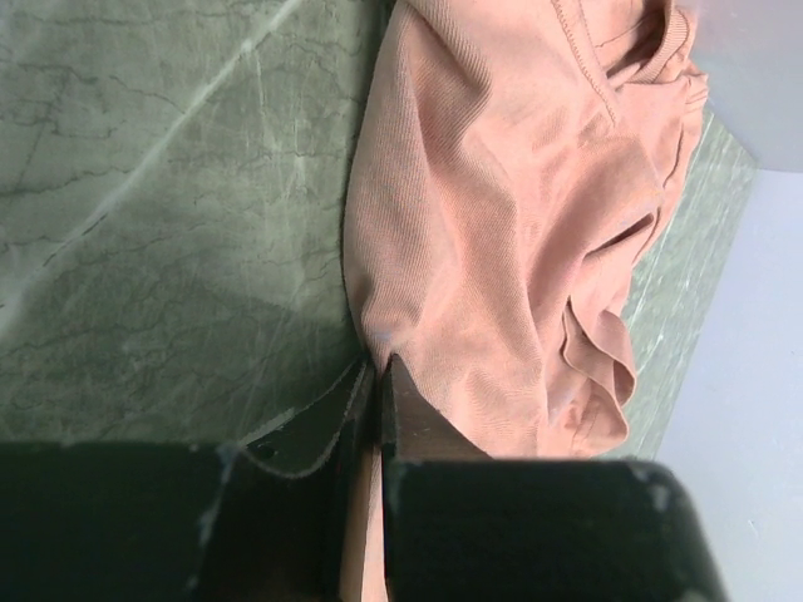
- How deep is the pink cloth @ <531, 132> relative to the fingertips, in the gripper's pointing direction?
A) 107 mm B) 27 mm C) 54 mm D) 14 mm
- C
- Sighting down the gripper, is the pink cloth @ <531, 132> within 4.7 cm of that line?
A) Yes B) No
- B
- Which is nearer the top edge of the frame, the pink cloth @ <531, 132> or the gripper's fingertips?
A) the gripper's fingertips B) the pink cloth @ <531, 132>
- B
